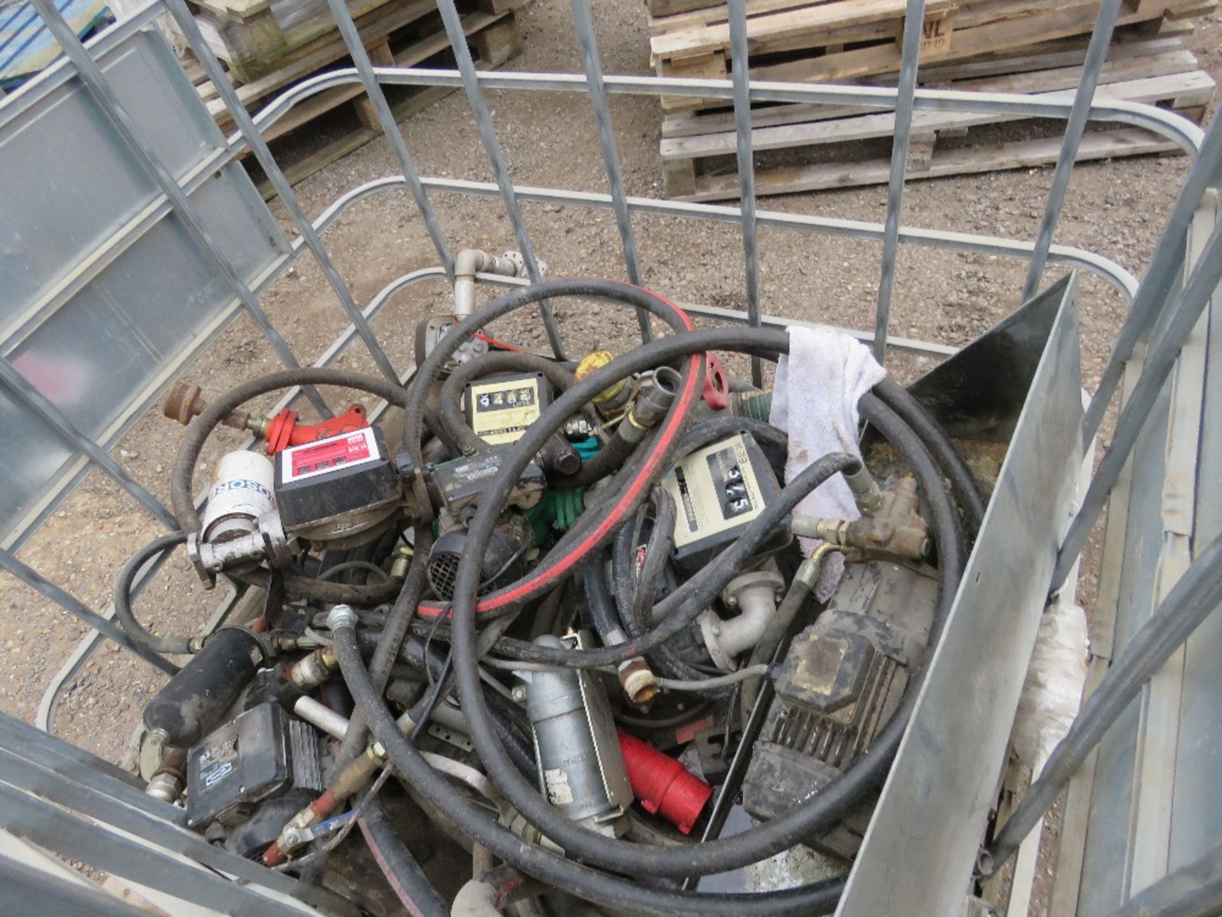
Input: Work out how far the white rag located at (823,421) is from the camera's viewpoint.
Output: Approx. 45.9 inches
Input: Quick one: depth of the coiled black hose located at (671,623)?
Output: Approx. 40.7 inches
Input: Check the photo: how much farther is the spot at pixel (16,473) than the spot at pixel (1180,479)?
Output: Approx. 15.8 inches
